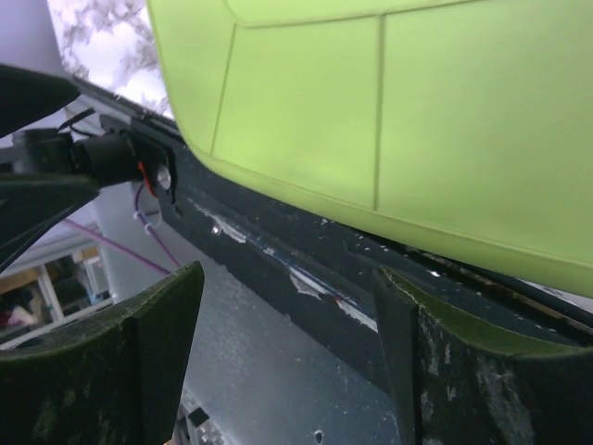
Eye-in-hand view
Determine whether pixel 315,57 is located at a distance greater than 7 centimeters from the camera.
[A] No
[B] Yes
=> B
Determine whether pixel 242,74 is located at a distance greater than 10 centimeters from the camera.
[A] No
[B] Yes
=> B
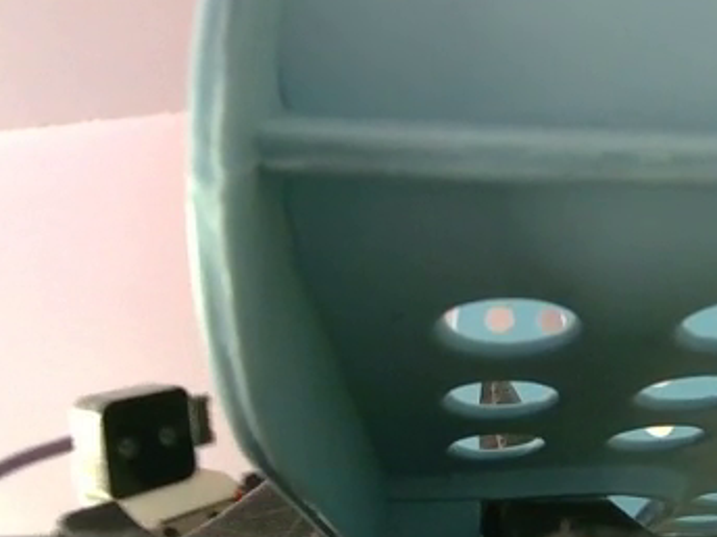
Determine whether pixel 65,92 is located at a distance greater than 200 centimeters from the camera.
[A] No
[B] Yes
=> A
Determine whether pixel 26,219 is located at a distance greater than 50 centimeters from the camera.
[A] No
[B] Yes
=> B
